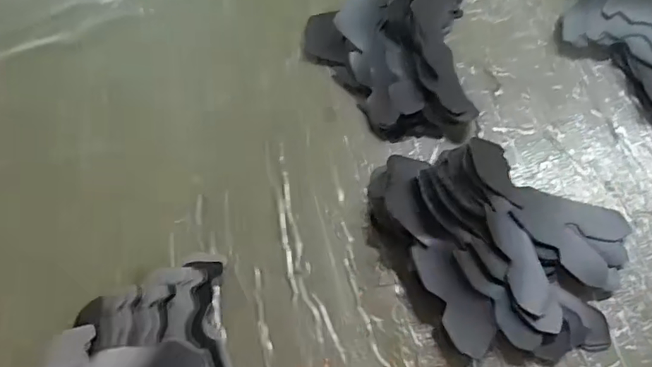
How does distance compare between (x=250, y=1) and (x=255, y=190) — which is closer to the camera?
(x=255, y=190)

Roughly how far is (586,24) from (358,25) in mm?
202

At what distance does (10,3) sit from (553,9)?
552mm

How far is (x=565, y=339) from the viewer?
36.0 centimetres

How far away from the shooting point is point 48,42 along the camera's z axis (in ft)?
1.858

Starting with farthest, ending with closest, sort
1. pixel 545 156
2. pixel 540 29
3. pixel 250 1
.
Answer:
pixel 250 1 → pixel 540 29 → pixel 545 156

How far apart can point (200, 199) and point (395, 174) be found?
0.164 meters

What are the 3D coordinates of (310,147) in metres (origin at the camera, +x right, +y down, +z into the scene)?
(-0.012, -0.030, 0.467)

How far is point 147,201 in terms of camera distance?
1.508 feet

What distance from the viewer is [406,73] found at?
46.6 centimetres

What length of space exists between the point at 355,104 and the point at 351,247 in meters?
0.133

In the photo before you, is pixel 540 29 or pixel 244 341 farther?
pixel 540 29

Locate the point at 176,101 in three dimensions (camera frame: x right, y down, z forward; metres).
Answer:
(-0.136, -0.075, 0.510)

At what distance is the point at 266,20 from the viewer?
54.1cm

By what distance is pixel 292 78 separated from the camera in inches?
19.72

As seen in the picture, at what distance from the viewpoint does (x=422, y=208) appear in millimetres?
385

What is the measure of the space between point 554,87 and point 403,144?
0.480 feet

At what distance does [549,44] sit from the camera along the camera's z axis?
1.593 feet

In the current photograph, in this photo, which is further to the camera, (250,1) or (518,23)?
(250,1)

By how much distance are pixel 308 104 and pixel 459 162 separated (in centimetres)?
14.8

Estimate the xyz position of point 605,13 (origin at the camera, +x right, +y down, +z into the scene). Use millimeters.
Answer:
(247, -151, 464)

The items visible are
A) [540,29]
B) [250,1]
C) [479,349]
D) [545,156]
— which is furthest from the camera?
[250,1]

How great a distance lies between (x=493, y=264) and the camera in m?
0.374
